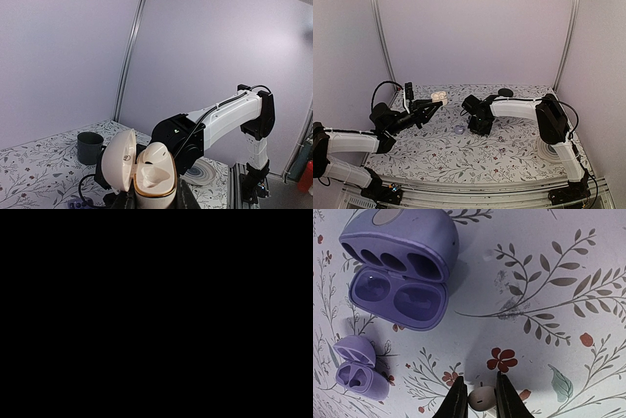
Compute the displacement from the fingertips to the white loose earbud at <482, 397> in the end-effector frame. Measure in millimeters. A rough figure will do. 1 right; 2 down; 9 back
